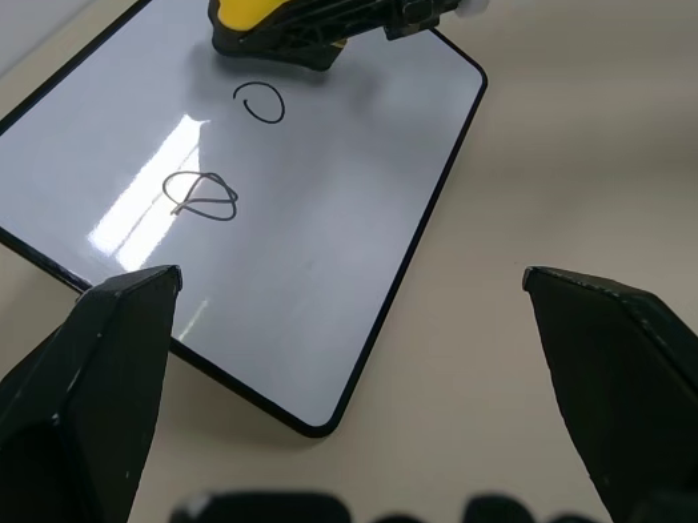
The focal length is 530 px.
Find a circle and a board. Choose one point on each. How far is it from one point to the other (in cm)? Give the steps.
Circle: pixel (260, 103), depth ≈ 27.3 cm
Board: pixel (325, 250), depth ≈ 26.1 cm
Difference in the image plane ≈ 8.4 cm
Depth difference = 27.3 - 26.1 = 1.2 cm
Straight-line distance = √(difference in the image plane² + depth difference²) = √(8.4² + 1.2²) = 8.5 cm
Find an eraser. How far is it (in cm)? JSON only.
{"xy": [252, 12], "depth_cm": 25.1}
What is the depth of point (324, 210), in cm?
26.9
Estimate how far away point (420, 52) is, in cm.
33.7
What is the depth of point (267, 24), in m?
0.247
